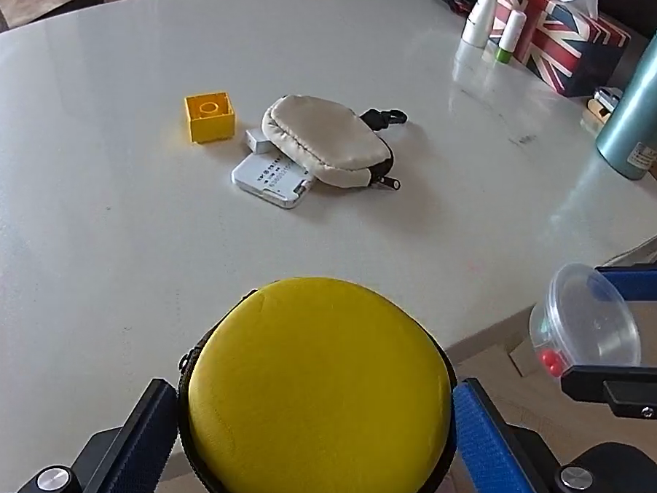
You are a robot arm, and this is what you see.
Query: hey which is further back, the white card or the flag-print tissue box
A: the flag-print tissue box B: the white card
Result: A
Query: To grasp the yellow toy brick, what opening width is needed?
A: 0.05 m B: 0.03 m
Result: B
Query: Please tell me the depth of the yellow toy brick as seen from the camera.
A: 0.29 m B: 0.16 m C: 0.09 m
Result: A
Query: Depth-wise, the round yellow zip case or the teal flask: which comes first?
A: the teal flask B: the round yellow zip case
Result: B
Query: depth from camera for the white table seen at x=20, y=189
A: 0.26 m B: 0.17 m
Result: A
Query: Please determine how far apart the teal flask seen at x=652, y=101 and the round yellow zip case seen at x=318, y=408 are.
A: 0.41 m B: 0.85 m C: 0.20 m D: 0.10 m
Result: A
